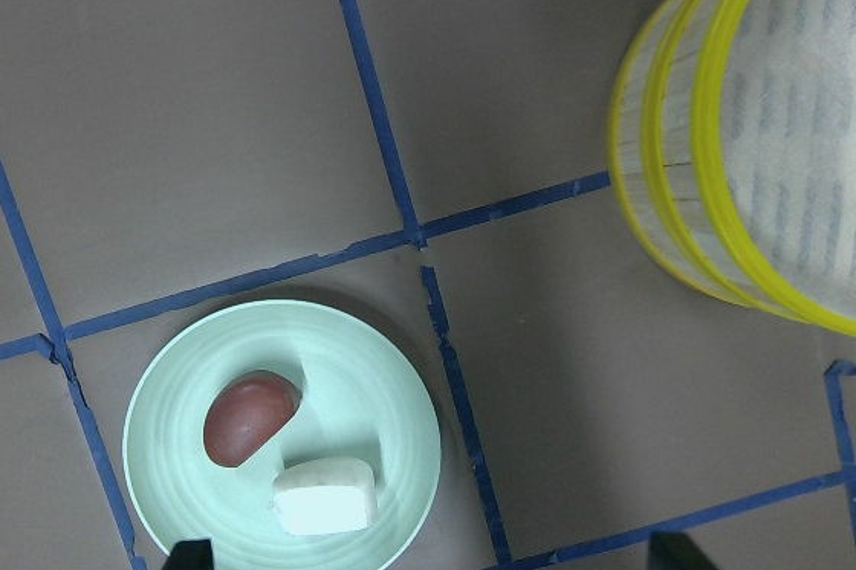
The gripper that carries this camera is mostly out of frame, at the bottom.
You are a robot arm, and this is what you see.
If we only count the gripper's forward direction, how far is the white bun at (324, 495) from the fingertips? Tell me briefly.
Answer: Roughly 26.2 cm ahead of the tips.
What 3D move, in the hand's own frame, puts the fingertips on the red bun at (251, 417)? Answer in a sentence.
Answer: You'd move 8.5 cm left, 4.0 cm down and 26.2 cm forward.
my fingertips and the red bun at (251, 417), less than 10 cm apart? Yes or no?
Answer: No
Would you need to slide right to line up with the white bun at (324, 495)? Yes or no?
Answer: No
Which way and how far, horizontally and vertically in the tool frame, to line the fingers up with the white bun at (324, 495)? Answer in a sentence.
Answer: Go 4.1 cm left and 8.9 cm down.
